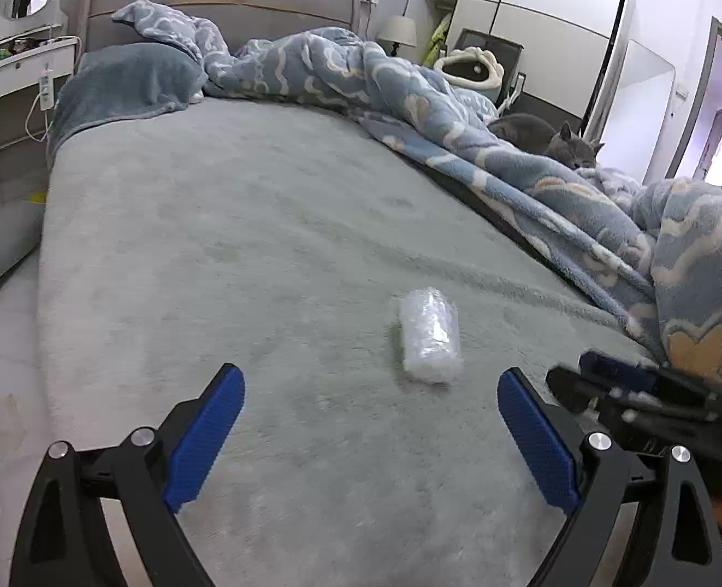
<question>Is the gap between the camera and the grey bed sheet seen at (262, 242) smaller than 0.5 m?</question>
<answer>Yep.</answer>
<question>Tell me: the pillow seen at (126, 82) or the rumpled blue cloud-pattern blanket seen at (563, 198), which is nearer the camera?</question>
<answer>The rumpled blue cloud-pattern blanket.</answer>
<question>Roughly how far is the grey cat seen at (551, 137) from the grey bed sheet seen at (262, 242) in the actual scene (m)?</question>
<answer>~0.661 m.</answer>
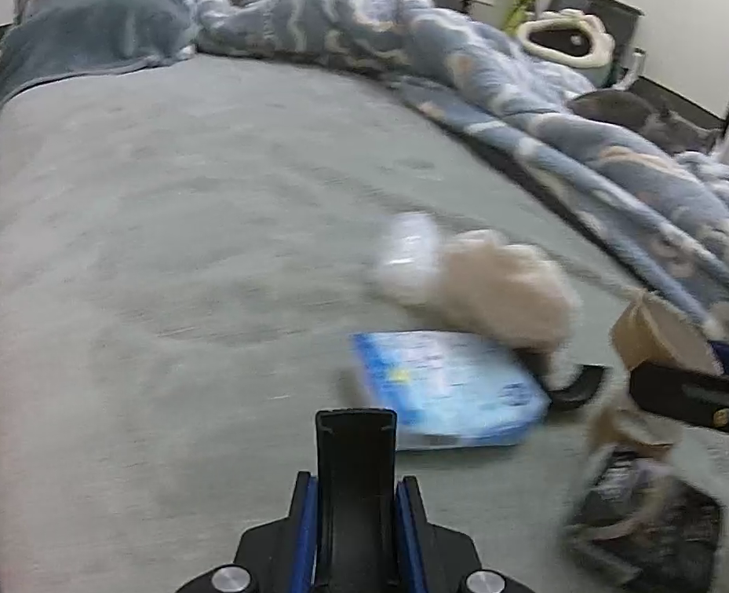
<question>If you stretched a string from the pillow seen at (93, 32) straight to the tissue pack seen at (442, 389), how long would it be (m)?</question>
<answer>~0.926 m.</answer>
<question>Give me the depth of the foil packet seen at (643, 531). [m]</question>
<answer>~0.143 m.</answer>
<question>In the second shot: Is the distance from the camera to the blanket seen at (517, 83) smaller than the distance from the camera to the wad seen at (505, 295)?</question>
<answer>Nope.</answer>
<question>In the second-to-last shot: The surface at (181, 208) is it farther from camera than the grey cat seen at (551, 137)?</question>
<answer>Nope.</answer>
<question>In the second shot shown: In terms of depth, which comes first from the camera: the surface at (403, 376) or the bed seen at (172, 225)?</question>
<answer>The surface at (403, 376).</answer>
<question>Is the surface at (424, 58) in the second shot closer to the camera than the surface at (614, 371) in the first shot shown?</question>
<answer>Nope.</answer>
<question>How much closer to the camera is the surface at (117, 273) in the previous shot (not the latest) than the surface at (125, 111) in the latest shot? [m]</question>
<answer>0.274 m.</answer>
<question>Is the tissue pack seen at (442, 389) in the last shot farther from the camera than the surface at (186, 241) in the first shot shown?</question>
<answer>Nope.</answer>
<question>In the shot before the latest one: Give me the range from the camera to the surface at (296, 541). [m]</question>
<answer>~0.119 m.</answer>
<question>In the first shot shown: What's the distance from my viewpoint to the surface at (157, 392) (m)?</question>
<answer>~0.160 m.</answer>
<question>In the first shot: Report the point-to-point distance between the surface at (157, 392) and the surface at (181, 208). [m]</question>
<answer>~0.206 m.</answer>
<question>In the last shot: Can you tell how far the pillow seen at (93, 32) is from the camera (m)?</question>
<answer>~0.709 m.</answer>
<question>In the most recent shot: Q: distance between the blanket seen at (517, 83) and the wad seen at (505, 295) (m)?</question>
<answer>~0.514 m.</answer>
